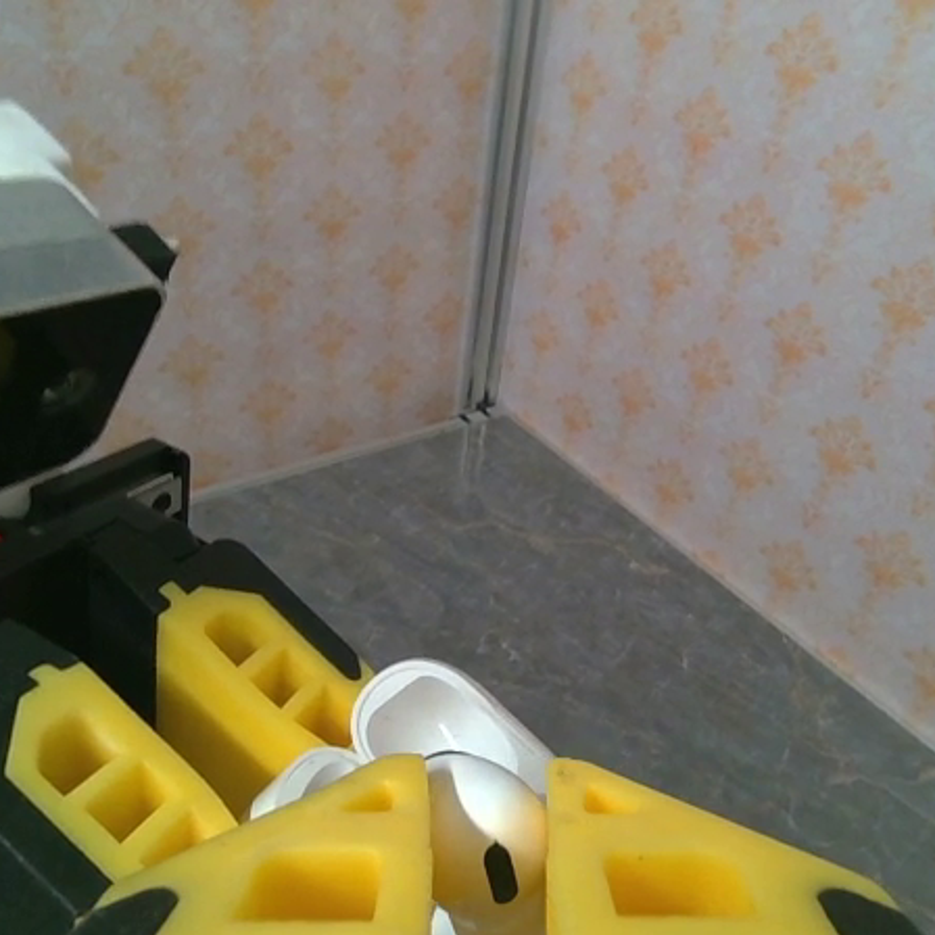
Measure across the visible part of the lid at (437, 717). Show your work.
True span ≈ 3.0 cm
Edge pixels: (357, 701), (535, 738)
Apparent span = sqrt((535 - 357)^2 + (738 - 701)^2) = 182 px
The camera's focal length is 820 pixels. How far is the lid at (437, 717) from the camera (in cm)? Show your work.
Distance = focal length * true span / apparent span = 820 * 3.0 / 182 = 13.5 cm
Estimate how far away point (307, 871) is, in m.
0.070
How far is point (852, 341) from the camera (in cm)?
60.5
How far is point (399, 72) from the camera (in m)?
0.730
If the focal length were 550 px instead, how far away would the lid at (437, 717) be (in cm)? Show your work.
Distance = focal length * true span / apparent span = 550 * 3.0 / 182 = 9.1 cm
